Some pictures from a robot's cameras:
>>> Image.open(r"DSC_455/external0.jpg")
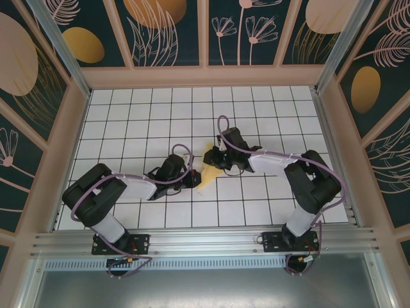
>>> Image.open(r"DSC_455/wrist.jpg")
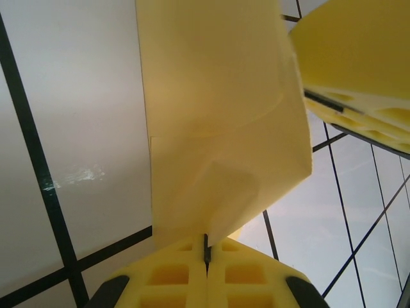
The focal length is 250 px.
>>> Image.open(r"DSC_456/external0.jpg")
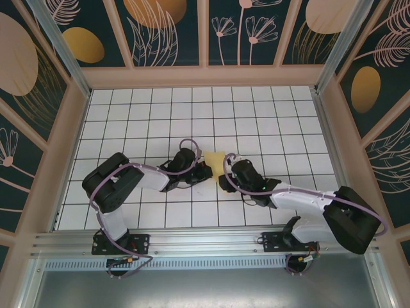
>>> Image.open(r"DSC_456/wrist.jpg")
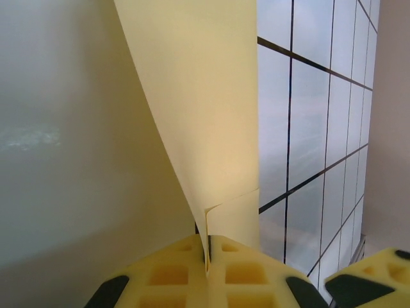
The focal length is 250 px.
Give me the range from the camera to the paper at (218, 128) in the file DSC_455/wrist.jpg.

12.8 centimetres

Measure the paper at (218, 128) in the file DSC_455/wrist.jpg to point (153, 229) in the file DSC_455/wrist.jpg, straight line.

5.7 centimetres

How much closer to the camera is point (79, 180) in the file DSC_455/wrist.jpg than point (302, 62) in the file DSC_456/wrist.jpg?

10.6 centimetres

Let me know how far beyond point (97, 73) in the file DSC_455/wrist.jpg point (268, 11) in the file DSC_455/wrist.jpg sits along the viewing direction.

4.8 centimetres

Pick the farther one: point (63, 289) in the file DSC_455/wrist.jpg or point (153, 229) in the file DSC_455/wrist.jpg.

Point (153, 229) in the file DSC_455/wrist.jpg

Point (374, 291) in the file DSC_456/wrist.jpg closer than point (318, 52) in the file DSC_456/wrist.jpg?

Yes

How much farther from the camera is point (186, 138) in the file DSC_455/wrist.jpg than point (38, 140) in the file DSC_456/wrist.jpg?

5.7 centimetres

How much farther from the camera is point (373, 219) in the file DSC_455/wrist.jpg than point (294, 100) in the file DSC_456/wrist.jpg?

7.0 centimetres

